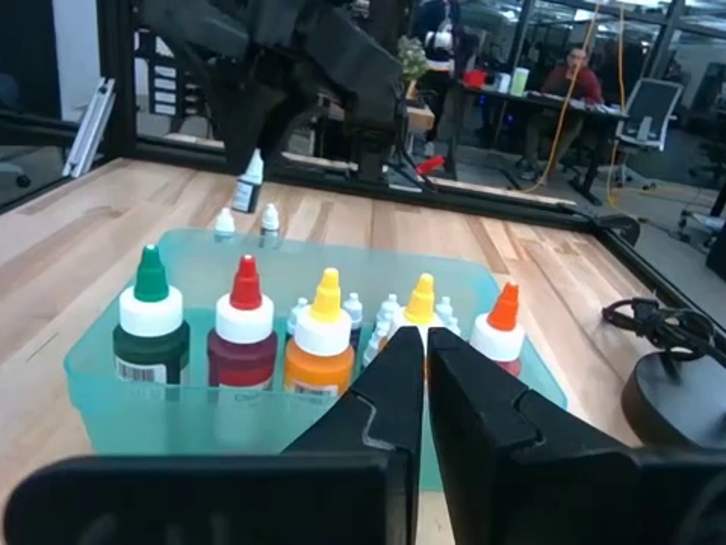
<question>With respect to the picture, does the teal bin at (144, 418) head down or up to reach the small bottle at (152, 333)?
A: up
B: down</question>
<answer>A</answer>
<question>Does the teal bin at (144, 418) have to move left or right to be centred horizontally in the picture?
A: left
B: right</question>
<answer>B</answer>
